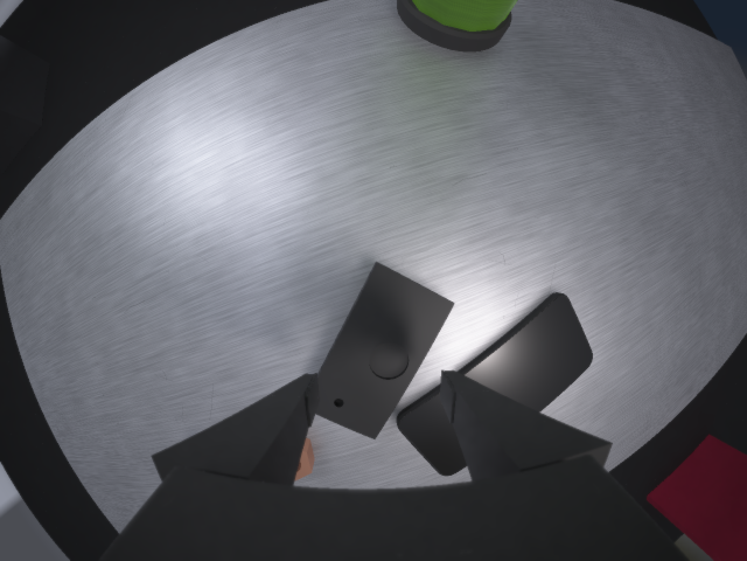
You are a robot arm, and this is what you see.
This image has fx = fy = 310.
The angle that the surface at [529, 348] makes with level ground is 0°.
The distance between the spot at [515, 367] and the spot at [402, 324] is 9 centimetres.
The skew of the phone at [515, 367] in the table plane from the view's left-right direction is 36°.
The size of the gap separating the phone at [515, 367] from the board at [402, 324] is 1 centimetre.
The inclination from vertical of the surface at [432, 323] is 90°.
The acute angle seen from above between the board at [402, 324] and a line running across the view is 62°.
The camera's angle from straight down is 5°.
